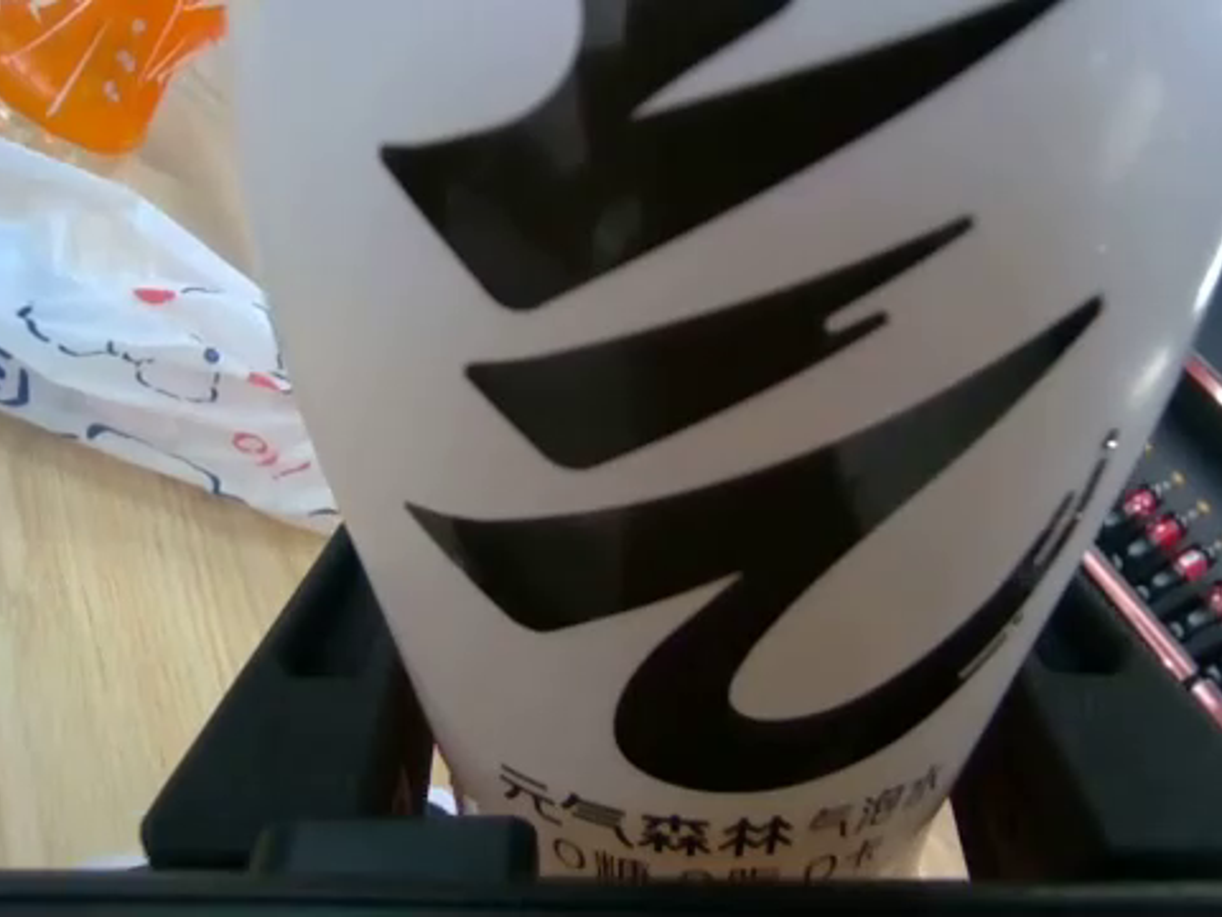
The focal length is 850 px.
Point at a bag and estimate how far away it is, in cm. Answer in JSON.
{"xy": [1, 276], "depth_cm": 22.0}
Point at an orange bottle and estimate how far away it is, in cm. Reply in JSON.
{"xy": [64, 64], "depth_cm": 31.3}
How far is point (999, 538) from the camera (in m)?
0.06
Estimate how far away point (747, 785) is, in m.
0.07
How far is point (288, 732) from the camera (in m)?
0.07
